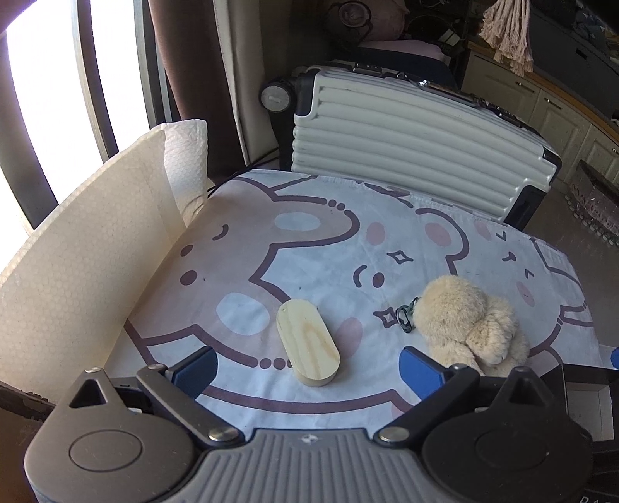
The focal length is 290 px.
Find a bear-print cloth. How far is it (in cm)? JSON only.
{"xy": [309, 240], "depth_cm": 39.3}
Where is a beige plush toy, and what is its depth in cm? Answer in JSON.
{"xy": [469, 322], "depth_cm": 24.9}
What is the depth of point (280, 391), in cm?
26.6
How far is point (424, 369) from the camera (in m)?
0.12
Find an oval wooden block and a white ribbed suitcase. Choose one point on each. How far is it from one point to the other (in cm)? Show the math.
Oval wooden block: pixel (308, 343), depth: about 27.6 cm
White ribbed suitcase: pixel (410, 143), depth: about 40.2 cm
Gap in the image plane: about 32.4 cm
Depth gap = 40.2 - 27.6 = 12.6 cm
Straight-line distance = sqrt(gap in the image plane^2 + depth gap^2) = sqrt(32.4^2 + 12.6^2) = 34.8 cm
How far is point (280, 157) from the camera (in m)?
0.54
